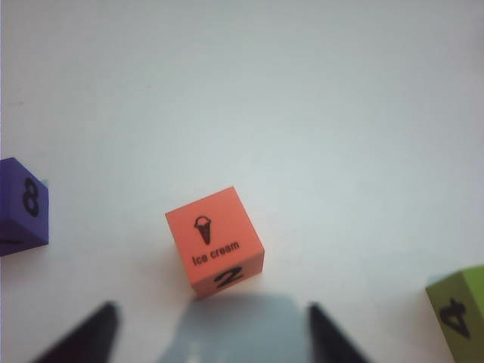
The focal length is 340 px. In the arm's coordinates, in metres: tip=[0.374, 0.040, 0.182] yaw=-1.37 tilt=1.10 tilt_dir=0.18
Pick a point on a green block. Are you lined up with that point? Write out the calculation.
Green block: at (456, 296)
Going straight down, the gripper lands at: (228, 360)
Offset right in the image: about 0.144 m
Offset up in the image: about 0.036 m
Image right, in the arm's axes = (cos(yaw), sin(yaw)) = (cos(-1.37), sin(-1.37)) = (0.199, -0.980)
Image up, in the arm's axes = (-sin(yaw), cos(yaw)) = (0.980, 0.199)
Move = offset right * image right + offset up * image up = 0.144 * (0.199, -0.980) + 0.036 * (0.980, 0.199) = (0.064, -0.134) m
Goal = tip + move = (0.374, 0.040) + (0.064, -0.134) = (0.438, -0.094) m
Distance to move = sqrt(0.064^2 + (-0.134)^2) = 0.148 m
Lined up (within 0.02 m)? 0.148 >= 0.02, so no
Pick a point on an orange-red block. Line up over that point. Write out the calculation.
Orange-red block: at (221, 249)
Going straight down, the gripper lands at: (228, 360)
Offset right in the image: about -0.006 m
Offset up in the image: about 0.057 m
Image right, in the arm's axes = (cos(yaw), sin(yaw)) = (cos(-1.37), sin(-1.37)) = (0.199, -0.980)
Image up, in the arm's axes = (-sin(yaw), cos(yaw)) = (0.980, 0.199)
Move = offset right * image right + offset up * image up = -0.006 * (0.199, -0.980) + 0.057 * (0.980, 0.199) = (0.055, 0.017) m
Goal = tip + move = (0.374, 0.040) + (0.055, 0.017) = (0.429, 0.057) m
Distance to move = sqrt(0.055^2 + 0.017^2) = 0.058 m
Already lined up (within 0.02 m)? 0.058 >= 0.02, so no
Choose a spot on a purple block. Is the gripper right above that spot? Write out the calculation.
Purple block: at (24, 196)
Going straight down, the gripper lands at: (228, 360)
Offset right in the image: about -0.153 m
Offset up in the image: about 0.102 m
Image right, in the arm's axes = (cos(yaw), sin(yaw)) = (cos(-1.37), sin(-1.37)) = (0.199, -0.980)
Image up, in the arm's axes = (-sin(yaw), cos(yaw)) = (0.980, 0.199)
Move = offset right * image right + offset up * image up = -0.153 * (0.199, -0.980) + 0.102 * (0.980, 0.199) = (0.070, 0.170) m
Goal = tip + move = (0.374, 0.040) + (0.070, 0.170) = (0.444, 0.210) m
Distance to move = sqrt(0.070^2 + 0.170^2) = 0.184 m
Lined up (within 0.02 m)? 0.184 >= 0.02, so no
